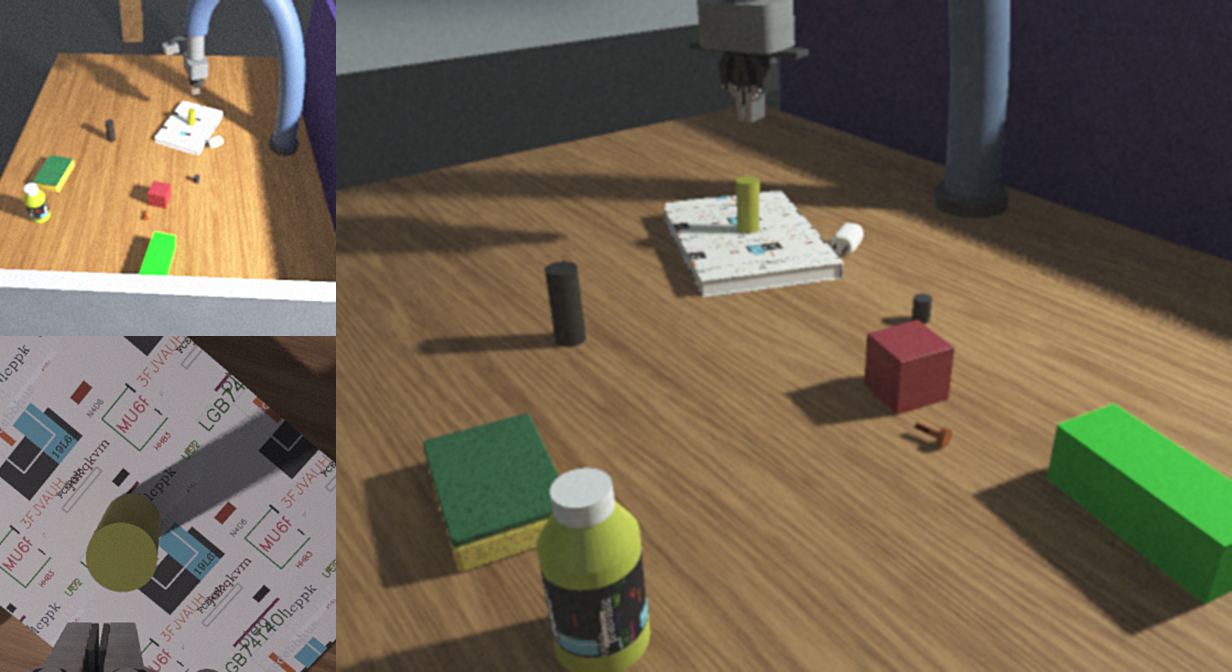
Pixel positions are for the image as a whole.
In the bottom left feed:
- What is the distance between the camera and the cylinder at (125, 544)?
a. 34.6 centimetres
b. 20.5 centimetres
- b. 20.5 centimetres
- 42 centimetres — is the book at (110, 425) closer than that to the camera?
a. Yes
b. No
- a. Yes
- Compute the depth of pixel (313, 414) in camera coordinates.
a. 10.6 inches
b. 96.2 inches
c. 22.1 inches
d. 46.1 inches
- a. 10.6 inches
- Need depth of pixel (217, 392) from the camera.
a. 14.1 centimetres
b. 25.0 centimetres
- b. 25.0 centimetres
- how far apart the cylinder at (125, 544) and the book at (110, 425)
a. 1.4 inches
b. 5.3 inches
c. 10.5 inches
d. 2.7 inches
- d. 2.7 inches
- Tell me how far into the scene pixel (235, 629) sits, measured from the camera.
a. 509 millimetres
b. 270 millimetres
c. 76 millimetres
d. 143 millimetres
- b. 270 millimetres
